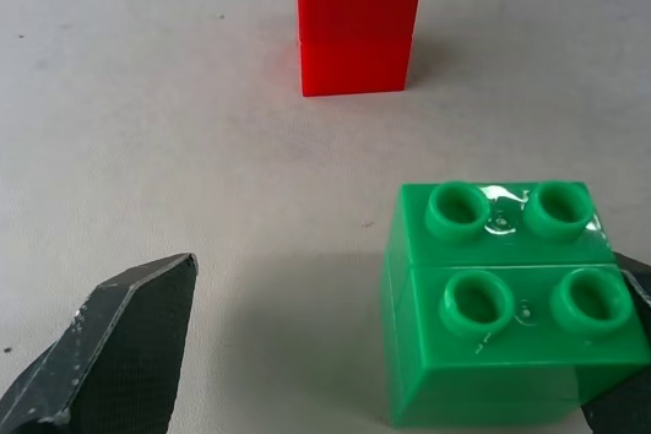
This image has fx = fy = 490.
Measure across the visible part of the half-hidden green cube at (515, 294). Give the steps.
Actual span: about 4.3 cm
Opposite edges: (513, 184), (519, 423)
Apparent span = sqrt((519 - 513)^2 + (423 - 184)^2) = 239 px
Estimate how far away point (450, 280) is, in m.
0.073
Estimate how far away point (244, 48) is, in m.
0.157
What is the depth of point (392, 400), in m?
0.093
